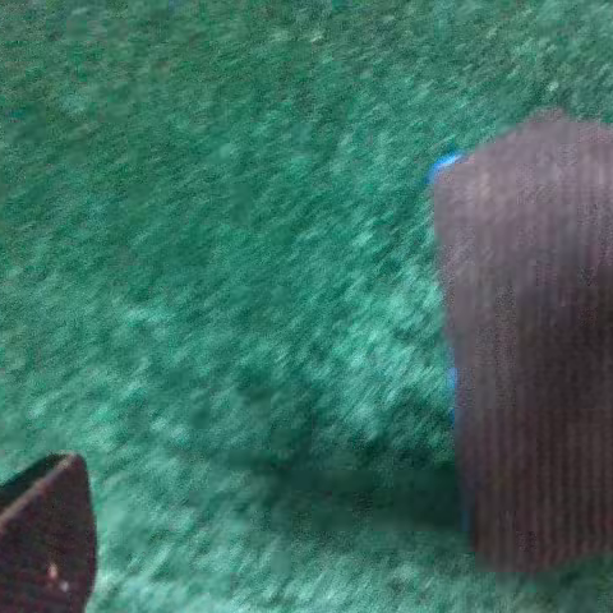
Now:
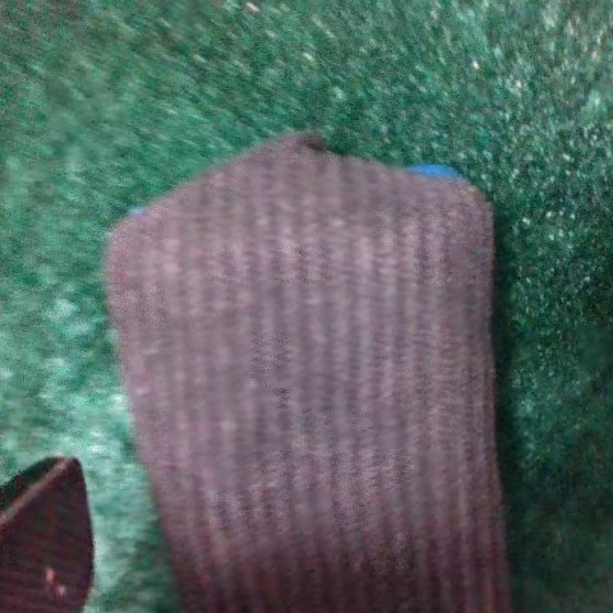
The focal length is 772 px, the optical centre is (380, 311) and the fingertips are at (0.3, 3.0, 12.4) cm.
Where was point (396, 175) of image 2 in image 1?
out of view
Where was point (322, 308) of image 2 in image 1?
[574, 214]
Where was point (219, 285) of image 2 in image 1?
[513, 202]
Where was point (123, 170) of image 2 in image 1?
[414, 141]
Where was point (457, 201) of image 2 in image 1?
out of view
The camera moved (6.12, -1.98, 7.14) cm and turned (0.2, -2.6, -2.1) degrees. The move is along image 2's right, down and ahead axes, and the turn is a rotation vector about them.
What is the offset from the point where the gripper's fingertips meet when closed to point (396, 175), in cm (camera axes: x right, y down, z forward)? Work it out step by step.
In image 1: out of view, so can't triangulate
Depth by eye ~ 10.6 cm
Right of the camera = (x - centre x) * depth / focal length = (396 - 380) * 10.6 / 772 = 0.2 cm
Down from the camera = (y - centre y) * depth / focal length = (175 - 311) * 10.6 / 772 = -1.9 cm
From the fingertips = (right, down, depth) - fingertips = (0.2, -1.9, 10.6) - (0.3, 3.0, 12.4) = (-0.1, -4.9, -1.8) cm
Would closing now pinch that exact spot? no
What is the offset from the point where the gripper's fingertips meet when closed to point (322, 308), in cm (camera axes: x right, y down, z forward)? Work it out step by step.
In image 1: (574, 214)
Lens distortion: small
Without the rotation = (574, 214) rotated by (-0.2, 2.6, 2.1) degrees = (615, 223)
Parallax in x = 615 - 322 = 293 px
Pixels from centre = 615 - 380 = 235 px
Depth = (focal length * move right - pixels from centre * move ahead) / parallax = (772 * 6.12 - 235 * 7.14) / 293 = (4724.64 - 1677.9) / 293 = 3046.74 / 293 = 10.4 cm
Right of the camera = (x - centre x) * depth / focal length = (322 - 380) * 10.4 / 772 = -0.8 cm
Down from the camera = (y - centre y) * depth / focal length = (308 - 311) * 10.4 / 772 = 0.0 cm
From the fingertips = (right, down, depth) - fingertips = (-0.8, 0.0, 10.4) - (0.3, 3.0, 12.4) = (-1.1, -3.0, -2.0) cm
Would closing now pinch that exact spot? no
